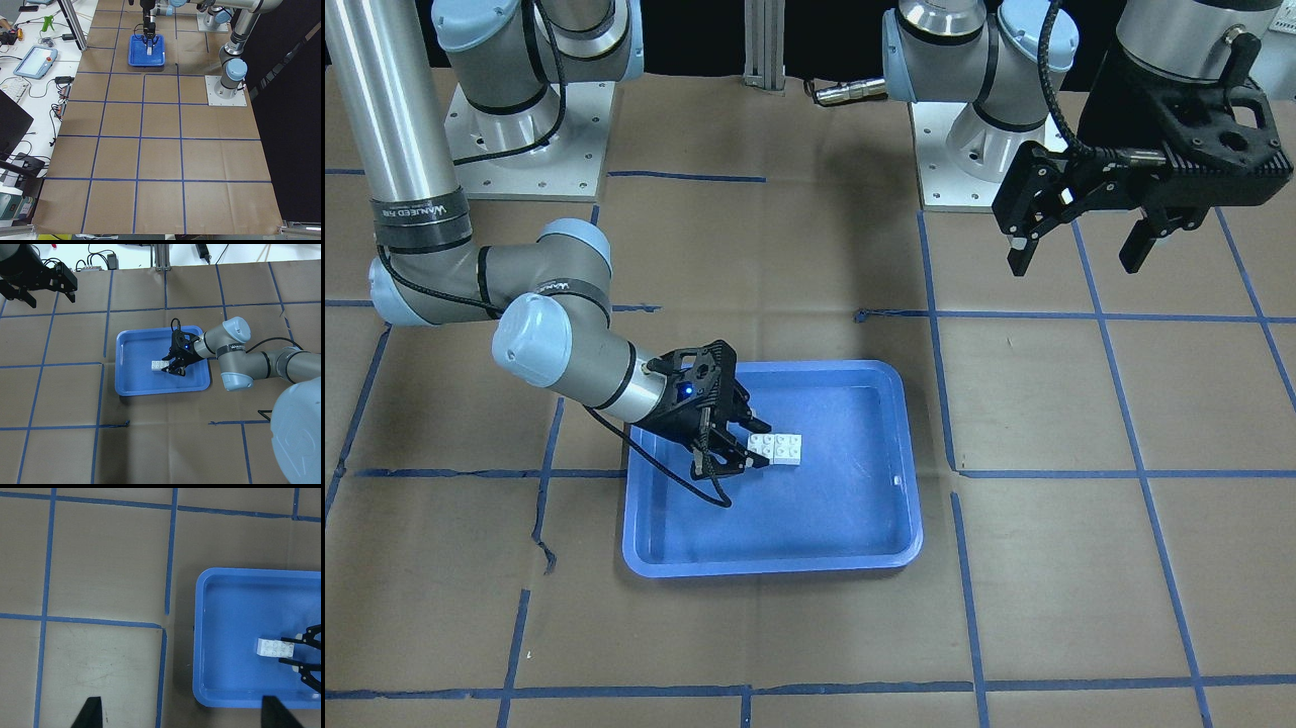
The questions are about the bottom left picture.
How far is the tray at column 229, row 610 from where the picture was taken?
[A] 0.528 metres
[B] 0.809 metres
[A]
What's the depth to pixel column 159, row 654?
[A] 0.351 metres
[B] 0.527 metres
[B]
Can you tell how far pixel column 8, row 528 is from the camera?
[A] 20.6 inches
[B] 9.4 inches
[A]
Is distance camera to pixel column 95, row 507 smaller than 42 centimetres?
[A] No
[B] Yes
[A]
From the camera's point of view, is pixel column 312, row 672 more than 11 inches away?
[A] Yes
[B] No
[A]
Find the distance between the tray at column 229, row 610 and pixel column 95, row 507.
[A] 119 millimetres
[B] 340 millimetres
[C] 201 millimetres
[B]
